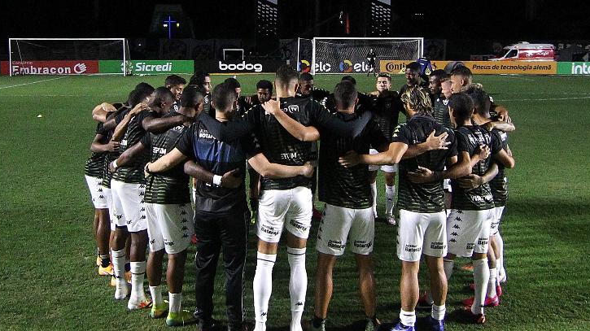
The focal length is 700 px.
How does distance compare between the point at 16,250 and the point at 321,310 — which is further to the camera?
the point at 16,250

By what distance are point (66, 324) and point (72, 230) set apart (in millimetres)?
3480

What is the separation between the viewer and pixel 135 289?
7.07 m

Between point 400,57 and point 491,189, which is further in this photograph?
point 400,57

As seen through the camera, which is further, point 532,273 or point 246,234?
point 532,273

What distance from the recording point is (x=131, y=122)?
7.00 metres

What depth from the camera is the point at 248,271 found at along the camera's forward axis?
819cm

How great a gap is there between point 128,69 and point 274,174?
37.6 m

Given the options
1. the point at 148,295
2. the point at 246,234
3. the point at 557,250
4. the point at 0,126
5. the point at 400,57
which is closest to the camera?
the point at 246,234

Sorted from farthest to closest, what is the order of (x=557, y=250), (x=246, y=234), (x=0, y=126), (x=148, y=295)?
(x=0, y=126) > (x=557, y=250) > (x=148, y=295) > (x=246, y=234)

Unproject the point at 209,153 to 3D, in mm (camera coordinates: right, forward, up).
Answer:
(-730, 6036, 104)

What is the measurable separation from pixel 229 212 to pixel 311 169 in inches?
31.5

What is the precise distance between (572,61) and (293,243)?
45351 millimetres

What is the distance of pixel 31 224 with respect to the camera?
10165mm

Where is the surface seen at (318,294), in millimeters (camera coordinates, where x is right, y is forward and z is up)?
(213, 6320, -1165)

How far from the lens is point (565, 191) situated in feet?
40.0

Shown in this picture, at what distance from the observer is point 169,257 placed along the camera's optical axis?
259 inches

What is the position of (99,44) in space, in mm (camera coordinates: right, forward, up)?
(-12225, 44514, 7592)

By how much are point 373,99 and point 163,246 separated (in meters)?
3.88

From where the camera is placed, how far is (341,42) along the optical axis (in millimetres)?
39895

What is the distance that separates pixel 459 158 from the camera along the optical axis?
6363 millimetres

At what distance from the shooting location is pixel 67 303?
7194mm

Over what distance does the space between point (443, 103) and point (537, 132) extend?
432 inches
